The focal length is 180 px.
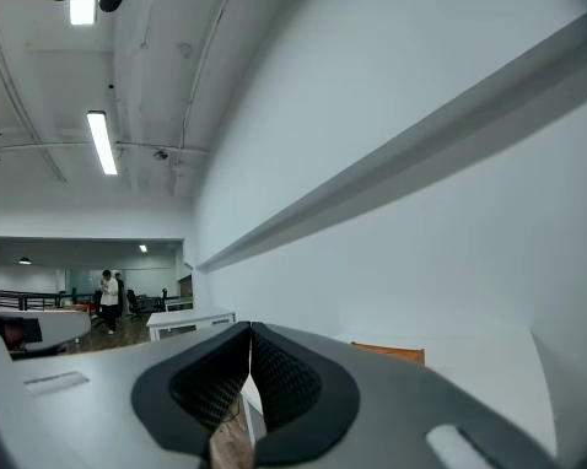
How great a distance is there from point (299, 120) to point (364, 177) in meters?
0.511

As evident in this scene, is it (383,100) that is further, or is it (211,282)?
(211,282)

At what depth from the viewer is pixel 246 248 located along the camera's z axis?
1960 millimetres

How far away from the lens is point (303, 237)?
1.243 m

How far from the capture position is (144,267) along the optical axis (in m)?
4.663

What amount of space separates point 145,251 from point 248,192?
212.18 inches

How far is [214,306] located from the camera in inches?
111.77

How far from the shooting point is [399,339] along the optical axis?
0.684 meters

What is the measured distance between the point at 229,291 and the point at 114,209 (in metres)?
3.261

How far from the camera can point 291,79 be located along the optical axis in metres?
1.047

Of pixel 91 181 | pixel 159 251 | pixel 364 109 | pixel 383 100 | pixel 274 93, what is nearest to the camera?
pixel 383 100

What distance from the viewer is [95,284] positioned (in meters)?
3.644

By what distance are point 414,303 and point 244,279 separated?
1.633 metres

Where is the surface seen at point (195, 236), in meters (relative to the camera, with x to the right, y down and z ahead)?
(-2.047, 0.045, 3.549)

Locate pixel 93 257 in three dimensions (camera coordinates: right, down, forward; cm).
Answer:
(-608.4, 76.6, 371.1)

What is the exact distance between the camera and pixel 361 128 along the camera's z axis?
707mm

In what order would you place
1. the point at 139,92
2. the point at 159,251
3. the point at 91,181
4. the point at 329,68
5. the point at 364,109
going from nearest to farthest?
the point at 364,109
the point at 329,68
the point at 139,92
the point at 91,181
the point at 159,251

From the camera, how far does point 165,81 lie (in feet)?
4.869

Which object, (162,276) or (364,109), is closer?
(364,109)

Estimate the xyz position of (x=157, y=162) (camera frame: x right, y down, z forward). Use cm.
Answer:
(-249.8, -137.6, 275.3)

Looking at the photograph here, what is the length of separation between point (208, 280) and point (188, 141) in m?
2.523

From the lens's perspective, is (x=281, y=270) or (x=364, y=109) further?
(x=281, y=270)

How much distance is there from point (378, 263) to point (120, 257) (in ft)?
22.049
